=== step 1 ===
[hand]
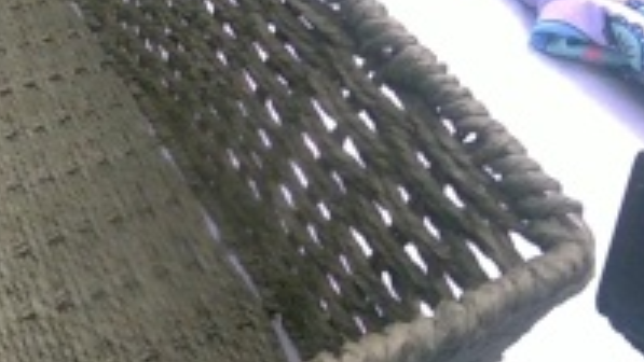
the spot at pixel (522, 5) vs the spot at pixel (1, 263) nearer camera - the spot at pixel (1, 263)
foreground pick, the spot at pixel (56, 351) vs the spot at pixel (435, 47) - the spot at pixel (56, 351)
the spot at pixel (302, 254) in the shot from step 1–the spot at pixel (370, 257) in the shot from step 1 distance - 0.035 m
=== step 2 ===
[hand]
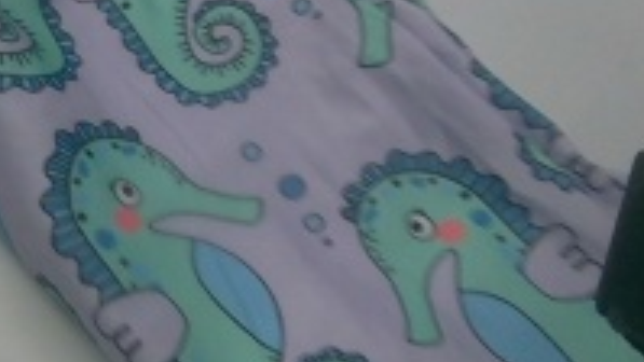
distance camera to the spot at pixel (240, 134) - 0.220 m
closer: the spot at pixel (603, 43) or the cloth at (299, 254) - the cloth at (299, 254)
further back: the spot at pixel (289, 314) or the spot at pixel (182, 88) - the spot at pixel (182, 88)
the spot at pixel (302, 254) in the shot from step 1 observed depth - 0.202 m
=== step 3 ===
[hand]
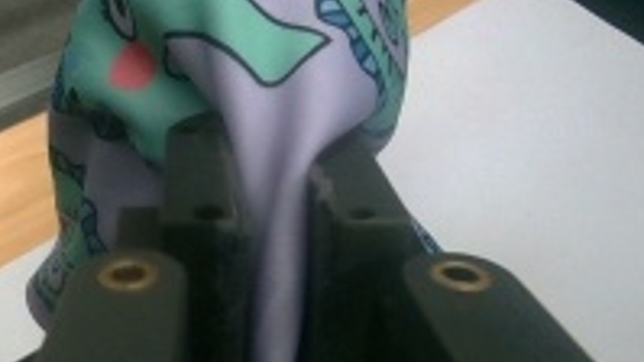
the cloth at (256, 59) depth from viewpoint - 0.102 m
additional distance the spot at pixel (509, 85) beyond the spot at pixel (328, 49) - 0.449 m
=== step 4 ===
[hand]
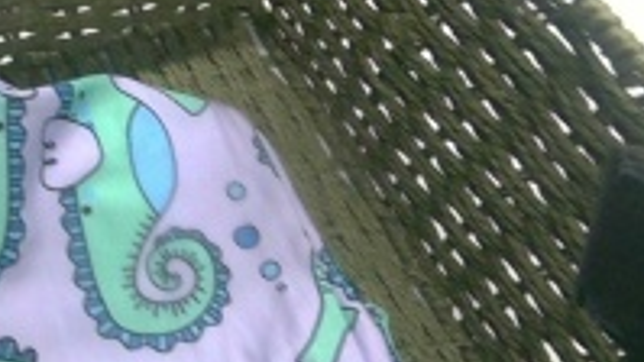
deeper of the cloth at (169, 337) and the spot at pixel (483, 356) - the spot at pixel (483, 356)
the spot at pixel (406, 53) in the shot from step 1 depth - 0.144 m
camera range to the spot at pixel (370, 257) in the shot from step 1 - 0.172 m
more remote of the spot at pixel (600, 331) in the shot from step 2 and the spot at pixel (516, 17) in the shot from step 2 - the spot at pixel (516, 17) in the shot from step 2
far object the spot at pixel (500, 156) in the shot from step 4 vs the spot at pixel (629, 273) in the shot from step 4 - the spot at pixel (500, 156) in the shot from step 4
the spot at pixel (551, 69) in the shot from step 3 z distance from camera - 0.583 m
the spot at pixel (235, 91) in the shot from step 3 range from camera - 0.100 m
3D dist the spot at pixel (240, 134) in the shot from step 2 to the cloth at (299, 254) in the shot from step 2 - 0.044 m
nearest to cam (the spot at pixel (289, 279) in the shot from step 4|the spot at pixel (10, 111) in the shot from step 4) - the spot at pixel (10, 111) in the shot from step 4
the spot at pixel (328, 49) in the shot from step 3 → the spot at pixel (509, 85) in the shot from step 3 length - 0.471 m
